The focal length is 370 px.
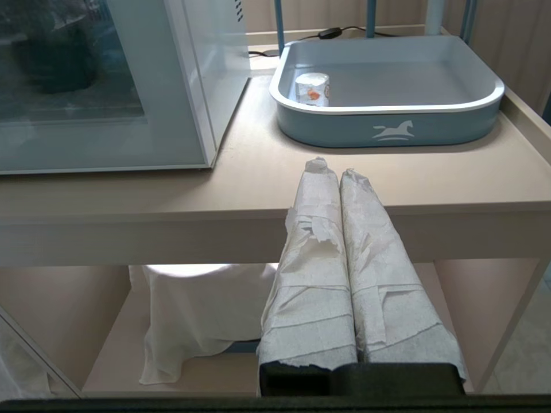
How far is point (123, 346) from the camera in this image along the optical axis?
0.885m

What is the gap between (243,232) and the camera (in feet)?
1.530

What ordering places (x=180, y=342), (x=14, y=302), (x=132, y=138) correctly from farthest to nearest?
1. (x=180, y=342)
2. (x=14, y=302)
3. (x=132, y=138)

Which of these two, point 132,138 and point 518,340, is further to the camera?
point 518,340

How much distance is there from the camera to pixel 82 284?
0.833 metres

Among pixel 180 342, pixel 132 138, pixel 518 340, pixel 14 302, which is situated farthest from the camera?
pixel 518 340

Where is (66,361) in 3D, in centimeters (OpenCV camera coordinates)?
(-41.9, 31.4, 78.4)

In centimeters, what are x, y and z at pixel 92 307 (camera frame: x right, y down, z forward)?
(-40.4, 22.5, 86.0)

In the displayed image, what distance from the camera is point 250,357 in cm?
82.1

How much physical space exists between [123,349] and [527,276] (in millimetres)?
835

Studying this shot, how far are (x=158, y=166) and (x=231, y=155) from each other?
9.8 centimetres

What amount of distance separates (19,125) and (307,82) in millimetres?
380

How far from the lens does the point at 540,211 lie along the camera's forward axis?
1.359 ft

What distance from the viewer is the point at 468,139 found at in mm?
502

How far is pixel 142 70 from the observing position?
422mm

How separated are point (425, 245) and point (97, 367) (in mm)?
767

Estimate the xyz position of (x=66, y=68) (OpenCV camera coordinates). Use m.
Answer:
(-0.231, -0.154, 0.433)

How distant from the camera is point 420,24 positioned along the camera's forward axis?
2.935 ft

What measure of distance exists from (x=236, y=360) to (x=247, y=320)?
0.422 ft

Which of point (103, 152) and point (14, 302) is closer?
point (103, 152)

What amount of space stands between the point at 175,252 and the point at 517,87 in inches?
39.92

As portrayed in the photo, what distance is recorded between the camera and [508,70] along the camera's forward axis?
0.958 metres
